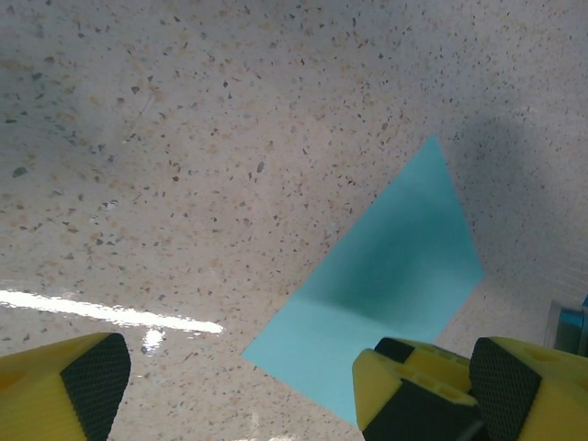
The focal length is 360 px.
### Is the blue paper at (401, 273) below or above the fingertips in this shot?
above

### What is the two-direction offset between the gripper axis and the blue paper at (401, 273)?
right 3.1 inches, down 3.5 inches

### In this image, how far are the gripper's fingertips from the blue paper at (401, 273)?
7.8 inches

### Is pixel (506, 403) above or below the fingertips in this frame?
below

